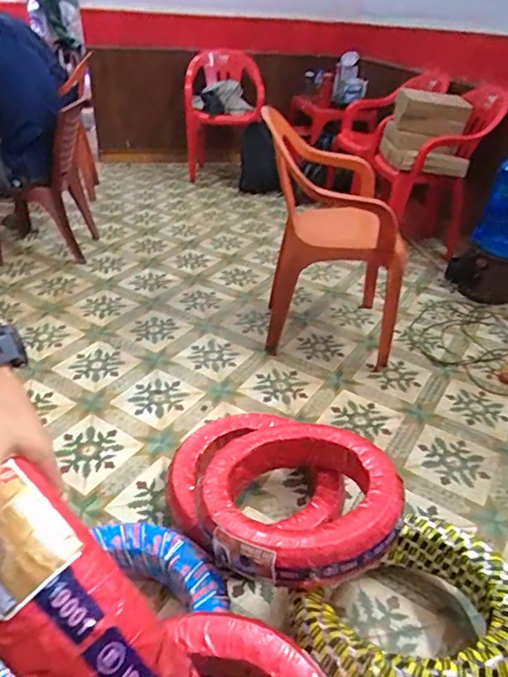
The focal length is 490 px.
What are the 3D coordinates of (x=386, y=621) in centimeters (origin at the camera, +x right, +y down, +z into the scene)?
(26.9, 57.3, 100.0)

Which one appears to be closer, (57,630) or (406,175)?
(57,630)

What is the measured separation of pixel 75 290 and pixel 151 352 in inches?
20.72

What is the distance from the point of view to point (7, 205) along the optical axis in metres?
2.432

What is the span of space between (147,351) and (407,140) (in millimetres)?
1372

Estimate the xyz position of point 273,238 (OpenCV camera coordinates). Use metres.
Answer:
(0.097, -0.493, 2.431)

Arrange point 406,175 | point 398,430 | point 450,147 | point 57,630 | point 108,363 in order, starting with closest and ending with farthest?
point 57,630 < point 398,430 < point 108,363 < point 450,147 < point 406,175

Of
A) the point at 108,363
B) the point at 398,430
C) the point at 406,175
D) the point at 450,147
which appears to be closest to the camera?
the point at 398,430

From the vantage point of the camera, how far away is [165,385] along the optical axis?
1.584 m

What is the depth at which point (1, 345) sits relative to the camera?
42.1 cm

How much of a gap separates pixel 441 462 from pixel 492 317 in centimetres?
79.4

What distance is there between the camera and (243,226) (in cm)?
262.0

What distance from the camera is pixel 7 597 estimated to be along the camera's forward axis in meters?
0.347

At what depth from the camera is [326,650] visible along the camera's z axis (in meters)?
0.786

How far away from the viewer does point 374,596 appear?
104.5cm

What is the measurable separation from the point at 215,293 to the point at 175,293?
16.6 centimetres

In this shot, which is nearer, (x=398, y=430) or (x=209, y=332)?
(x=398, y=430)

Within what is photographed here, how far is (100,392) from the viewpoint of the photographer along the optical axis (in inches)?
60.25

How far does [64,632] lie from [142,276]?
1862 mm

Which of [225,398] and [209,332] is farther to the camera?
[209,332]

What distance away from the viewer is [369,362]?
167.9 centimetres

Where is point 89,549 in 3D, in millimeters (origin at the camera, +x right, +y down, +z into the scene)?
(-129, 166, 388)

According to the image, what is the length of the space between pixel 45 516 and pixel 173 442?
1004mm
